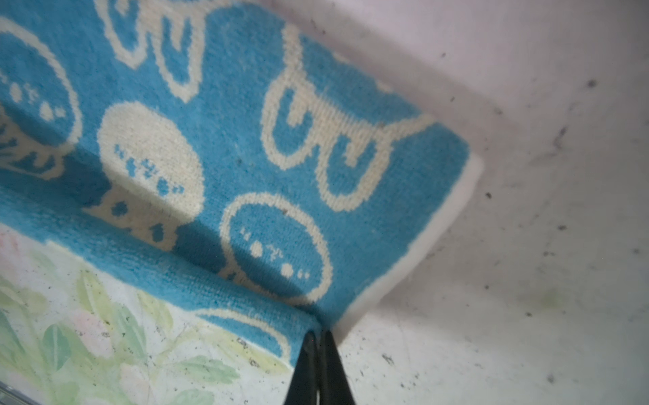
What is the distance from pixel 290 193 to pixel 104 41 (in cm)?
7.7

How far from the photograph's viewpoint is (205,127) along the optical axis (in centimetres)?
7.9

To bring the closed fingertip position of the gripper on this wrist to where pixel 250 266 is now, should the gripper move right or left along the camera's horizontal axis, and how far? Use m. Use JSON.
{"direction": "left", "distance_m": 0.028}

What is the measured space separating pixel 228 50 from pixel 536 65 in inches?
3.70

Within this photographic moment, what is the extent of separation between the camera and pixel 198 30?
0.07 metres

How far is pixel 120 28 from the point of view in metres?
0.07

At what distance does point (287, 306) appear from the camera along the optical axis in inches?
3.85

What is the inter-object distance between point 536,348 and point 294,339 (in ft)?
0.34

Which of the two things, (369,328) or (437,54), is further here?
(369,328)

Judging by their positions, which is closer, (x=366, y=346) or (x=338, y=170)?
(x=338, y=170)

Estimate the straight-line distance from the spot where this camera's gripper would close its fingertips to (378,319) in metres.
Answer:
0.03

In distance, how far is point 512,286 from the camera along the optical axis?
92mm

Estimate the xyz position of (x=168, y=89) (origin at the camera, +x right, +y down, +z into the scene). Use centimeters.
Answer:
(-5.1, -4.0, 7.7)

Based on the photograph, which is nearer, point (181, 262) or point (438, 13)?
point (438, 13)

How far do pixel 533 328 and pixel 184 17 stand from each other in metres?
0.17

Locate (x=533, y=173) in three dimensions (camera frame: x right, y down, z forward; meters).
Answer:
(0.075, -0.013, 0.079)

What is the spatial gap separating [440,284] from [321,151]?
0.244 ft

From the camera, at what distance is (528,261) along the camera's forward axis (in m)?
0.09

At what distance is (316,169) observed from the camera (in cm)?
7.4

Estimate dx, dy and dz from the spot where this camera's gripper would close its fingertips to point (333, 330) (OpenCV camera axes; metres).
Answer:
(0.008, -0.003, 0.005)

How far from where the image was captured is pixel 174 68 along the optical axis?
0.07m

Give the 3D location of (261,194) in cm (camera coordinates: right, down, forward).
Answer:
(-2.1, -0.7, 8.4)

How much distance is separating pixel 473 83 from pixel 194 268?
0.12 m

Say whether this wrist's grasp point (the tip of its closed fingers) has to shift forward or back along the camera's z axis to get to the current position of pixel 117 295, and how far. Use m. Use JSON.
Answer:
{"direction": "forward", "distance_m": 0.049}

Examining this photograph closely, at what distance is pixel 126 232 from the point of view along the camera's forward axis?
97 millimetres
